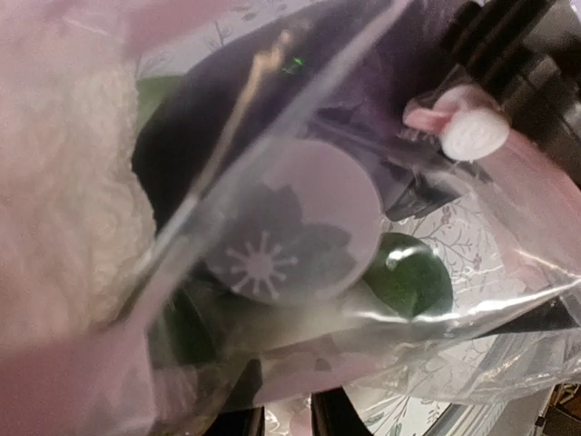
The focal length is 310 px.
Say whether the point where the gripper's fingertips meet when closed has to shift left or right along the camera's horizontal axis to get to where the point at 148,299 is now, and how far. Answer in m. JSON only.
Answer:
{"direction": "left", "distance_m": 0.059}

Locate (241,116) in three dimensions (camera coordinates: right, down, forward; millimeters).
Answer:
(-22, -47, 144)

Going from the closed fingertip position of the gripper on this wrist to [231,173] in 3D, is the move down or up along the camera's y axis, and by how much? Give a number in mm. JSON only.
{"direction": "up", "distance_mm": 71}

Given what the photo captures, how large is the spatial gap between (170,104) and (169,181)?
0.04 m

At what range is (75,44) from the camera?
101 mm

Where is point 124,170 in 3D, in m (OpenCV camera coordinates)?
(-0.070, -0.019, 0.120)

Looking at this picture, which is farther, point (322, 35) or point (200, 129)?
point (322, 35)

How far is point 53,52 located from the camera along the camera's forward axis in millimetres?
96

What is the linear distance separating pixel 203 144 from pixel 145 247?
5.2cm

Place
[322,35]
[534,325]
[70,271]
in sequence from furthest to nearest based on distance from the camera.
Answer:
[322,35] → [70,271] → [534,325]

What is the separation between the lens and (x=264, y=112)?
151 mm

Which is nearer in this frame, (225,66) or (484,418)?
(225,66)

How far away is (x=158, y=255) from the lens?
0.12 m

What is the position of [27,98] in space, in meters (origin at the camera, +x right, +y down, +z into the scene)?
(-0.111, -0.049, 0.093)

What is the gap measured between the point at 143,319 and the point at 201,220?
0.05 m

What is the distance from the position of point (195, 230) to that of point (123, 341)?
59 millimetres

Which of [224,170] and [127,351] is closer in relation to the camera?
[127,351]

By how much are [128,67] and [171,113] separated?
3.0cm

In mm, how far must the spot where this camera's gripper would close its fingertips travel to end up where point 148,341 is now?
62

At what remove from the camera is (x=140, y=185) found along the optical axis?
0.405ft

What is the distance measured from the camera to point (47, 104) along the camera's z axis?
10.0cm

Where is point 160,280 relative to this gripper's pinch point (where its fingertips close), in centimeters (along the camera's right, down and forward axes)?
(-5.4, -2.4, 2.9)

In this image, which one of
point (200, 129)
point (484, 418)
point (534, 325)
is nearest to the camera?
point (534, 325)

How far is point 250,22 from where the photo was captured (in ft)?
0.47

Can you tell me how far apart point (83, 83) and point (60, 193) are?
0.05 meters

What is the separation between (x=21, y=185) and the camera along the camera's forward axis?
9.6 centimetres

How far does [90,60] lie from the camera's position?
10.6cm
